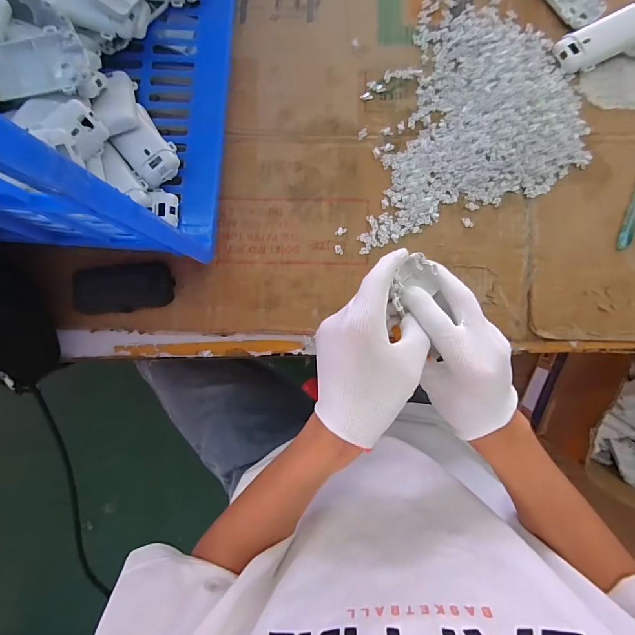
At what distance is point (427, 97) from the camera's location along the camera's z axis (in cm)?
40.7

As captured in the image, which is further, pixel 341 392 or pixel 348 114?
pixel 348 114

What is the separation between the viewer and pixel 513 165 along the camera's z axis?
0.387 metres

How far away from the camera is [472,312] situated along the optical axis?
0.288 m

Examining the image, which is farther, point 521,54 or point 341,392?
point 521,54

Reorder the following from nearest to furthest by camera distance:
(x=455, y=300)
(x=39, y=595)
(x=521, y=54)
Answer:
(x=455, y=300)
(x=521, y=54)
(x=39, y=595)

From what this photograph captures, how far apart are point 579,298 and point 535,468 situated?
20.5cm

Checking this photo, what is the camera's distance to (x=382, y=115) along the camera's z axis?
0.412m

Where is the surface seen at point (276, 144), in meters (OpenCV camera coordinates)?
(-0.048, -0.205, 0.416)

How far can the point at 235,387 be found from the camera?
1.752 ft

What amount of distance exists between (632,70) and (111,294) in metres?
0.645

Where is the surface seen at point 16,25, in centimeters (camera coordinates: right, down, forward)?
(-28.4, -27.6, 32.4)

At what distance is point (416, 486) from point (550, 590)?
12.8cm

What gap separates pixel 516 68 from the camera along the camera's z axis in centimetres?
37.8

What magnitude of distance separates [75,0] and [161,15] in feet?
0.293

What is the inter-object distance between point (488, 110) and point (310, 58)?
0.214 metres

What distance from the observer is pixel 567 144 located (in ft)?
1.279

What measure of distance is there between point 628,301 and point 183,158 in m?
0.518

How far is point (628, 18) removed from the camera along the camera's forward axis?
37.9cm

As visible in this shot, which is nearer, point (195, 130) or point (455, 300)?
point (455, 300)

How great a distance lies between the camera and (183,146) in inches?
15.34

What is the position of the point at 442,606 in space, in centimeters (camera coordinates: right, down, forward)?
(8.0, 18.5, 24.2)

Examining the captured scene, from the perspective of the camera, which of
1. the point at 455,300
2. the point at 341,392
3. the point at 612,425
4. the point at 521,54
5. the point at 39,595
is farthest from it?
the point at 39,595
